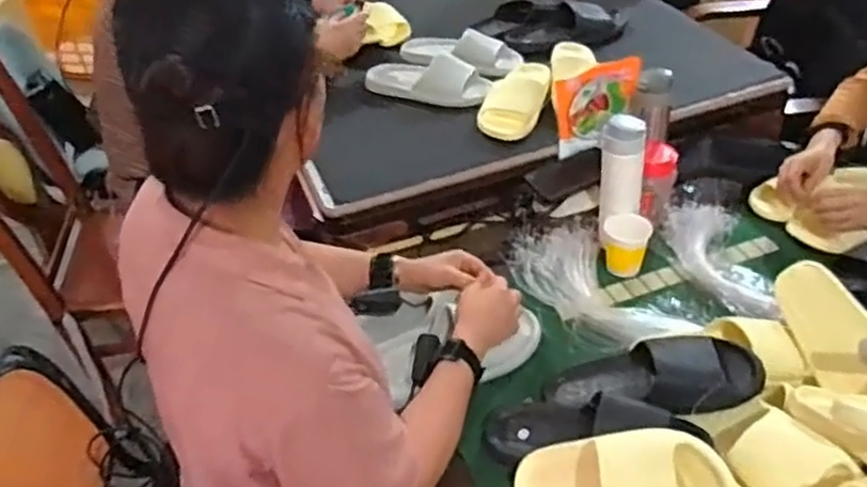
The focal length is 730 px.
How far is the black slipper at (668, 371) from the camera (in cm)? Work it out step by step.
Opposite edges: (547, 383), (765, 383)
Real size across the view ≈ 27.8 cm
Size in pixels = 765 − 547 = 218 px
Depth = focal length × real size ÷ size in pixels = 730 × 27.8 ÷ 218 = 93.1 cm
